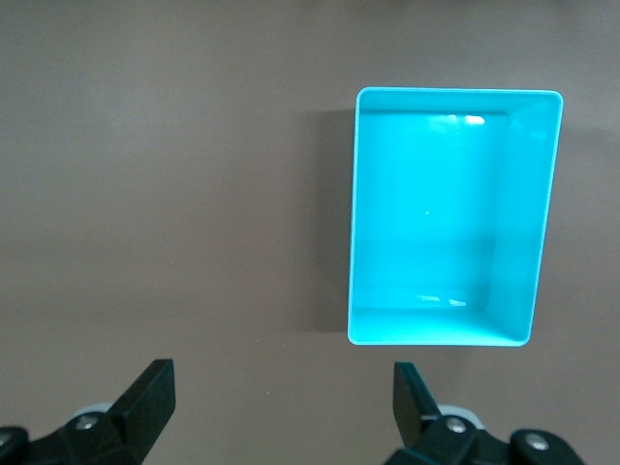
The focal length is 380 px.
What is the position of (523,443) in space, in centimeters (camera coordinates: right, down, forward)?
(5.4, 5.4, 9.6)

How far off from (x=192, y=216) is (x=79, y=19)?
304 mm

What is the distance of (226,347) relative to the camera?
599 mm

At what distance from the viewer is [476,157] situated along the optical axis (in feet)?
1.764

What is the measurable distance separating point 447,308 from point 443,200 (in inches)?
6.68

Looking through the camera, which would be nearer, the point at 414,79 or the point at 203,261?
the point at 414,79

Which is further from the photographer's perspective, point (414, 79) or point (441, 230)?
point (441, 230)

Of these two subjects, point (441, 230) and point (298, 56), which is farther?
point (441, 230)

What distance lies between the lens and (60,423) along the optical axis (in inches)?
24.65

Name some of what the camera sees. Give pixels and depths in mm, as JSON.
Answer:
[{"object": "bin", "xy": [451, 93], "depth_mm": 440}]

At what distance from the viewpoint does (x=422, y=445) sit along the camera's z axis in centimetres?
9.7

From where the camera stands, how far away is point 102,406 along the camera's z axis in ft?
1.977

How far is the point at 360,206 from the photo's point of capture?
1.814ft

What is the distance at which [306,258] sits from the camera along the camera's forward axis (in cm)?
57.0

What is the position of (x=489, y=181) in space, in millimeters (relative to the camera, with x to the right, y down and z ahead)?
(258, -76, 544)

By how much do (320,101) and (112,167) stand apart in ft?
1.037

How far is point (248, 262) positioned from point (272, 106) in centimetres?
23.1

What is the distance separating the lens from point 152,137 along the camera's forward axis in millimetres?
536
